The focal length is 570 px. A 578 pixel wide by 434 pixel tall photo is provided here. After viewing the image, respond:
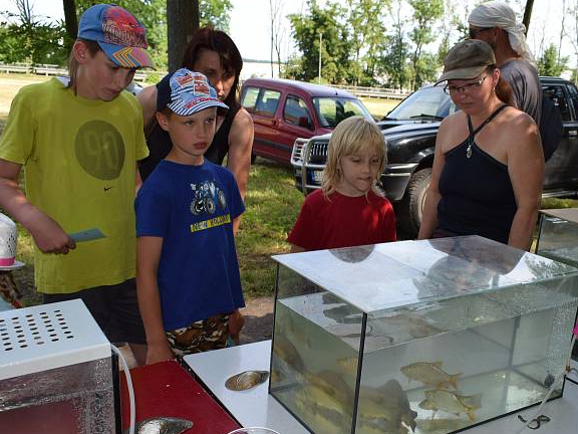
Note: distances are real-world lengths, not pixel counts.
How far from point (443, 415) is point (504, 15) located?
2.16m

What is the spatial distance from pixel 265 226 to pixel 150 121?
4.66 metres

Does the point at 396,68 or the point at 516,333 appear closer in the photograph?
the point at 516,333

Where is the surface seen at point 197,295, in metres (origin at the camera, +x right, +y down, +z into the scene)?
(-0.35, 0.31, 2.20)

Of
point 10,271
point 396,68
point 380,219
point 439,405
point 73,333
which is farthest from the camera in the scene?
point 396,68

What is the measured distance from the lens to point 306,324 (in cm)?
147

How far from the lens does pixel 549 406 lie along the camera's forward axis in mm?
1660

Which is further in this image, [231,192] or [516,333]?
[231,192]

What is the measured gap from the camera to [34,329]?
1097mm

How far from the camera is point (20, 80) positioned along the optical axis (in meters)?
32.3

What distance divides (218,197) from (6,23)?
17.4 feet

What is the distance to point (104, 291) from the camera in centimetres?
246

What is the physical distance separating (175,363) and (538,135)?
169cm

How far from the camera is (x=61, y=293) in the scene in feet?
7.72

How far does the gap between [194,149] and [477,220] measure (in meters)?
1.25

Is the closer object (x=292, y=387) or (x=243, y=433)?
(x=243, y=433)

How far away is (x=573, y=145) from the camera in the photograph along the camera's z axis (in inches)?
325

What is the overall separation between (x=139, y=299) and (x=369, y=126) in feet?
4.06

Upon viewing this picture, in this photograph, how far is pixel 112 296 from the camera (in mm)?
2489

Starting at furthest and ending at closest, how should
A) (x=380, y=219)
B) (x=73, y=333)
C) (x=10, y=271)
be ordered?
1. (x=380, y=219)
2. (x=10, y=271)
3. (x=73, y=333)

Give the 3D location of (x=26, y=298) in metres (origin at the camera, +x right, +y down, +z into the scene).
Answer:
(-2.19, 0.69, 4.84)

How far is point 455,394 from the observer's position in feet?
4.78

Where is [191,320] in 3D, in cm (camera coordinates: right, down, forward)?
(-38, 40, 220)
